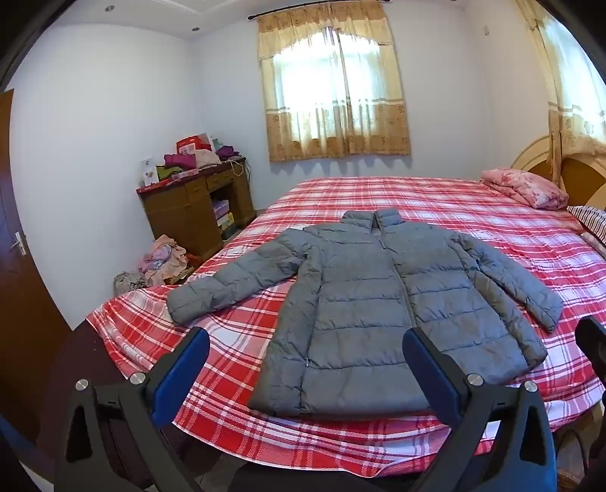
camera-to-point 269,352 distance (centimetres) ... 36
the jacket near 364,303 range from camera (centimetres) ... 44
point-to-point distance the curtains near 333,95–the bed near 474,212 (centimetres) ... 187
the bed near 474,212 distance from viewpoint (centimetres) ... 82
